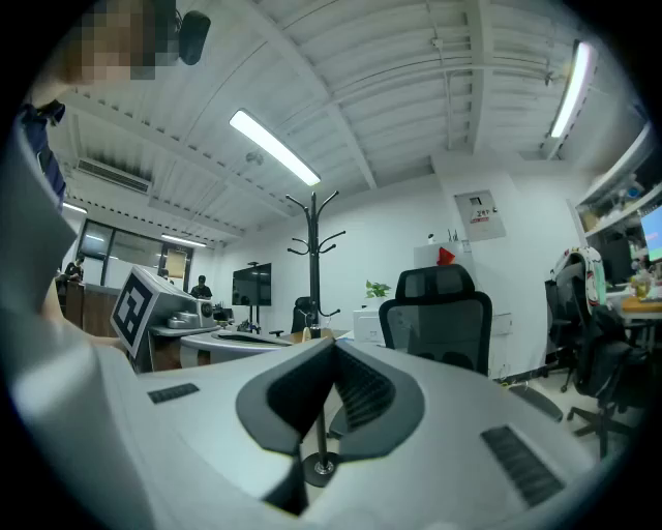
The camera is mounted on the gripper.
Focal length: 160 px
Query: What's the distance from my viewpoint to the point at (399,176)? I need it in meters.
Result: ~1.98 m.
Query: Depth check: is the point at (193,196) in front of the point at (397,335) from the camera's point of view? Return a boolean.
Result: False
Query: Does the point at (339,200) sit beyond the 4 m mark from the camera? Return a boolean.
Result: False
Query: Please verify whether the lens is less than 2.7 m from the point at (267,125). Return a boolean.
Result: True
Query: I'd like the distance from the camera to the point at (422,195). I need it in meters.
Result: ~1.76 m.
